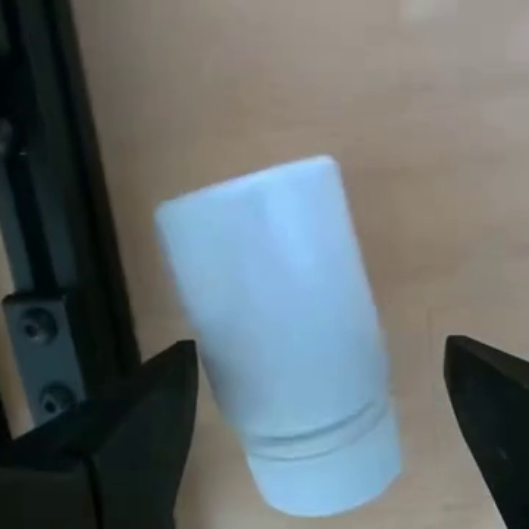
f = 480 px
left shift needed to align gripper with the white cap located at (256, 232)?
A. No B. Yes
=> B. Yes
